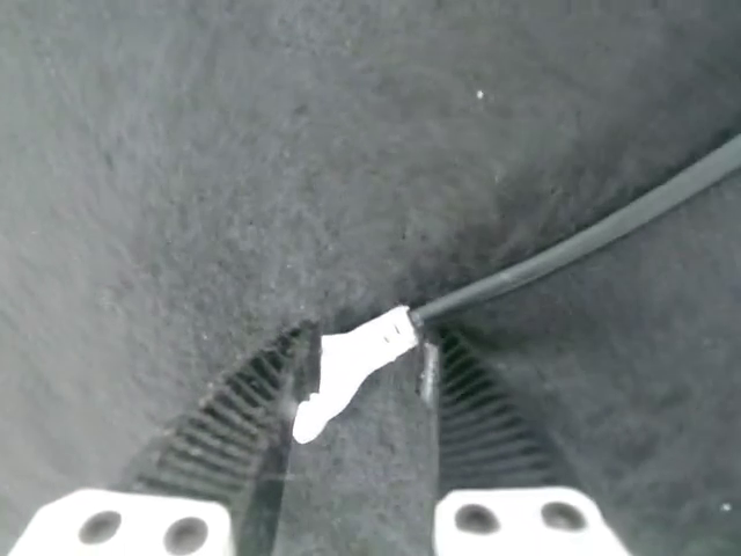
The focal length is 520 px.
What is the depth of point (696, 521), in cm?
10.5
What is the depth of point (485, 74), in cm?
9.0
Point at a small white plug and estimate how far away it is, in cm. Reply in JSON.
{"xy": [353, 375], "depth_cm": 11.6}
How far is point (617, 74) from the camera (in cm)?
8.3
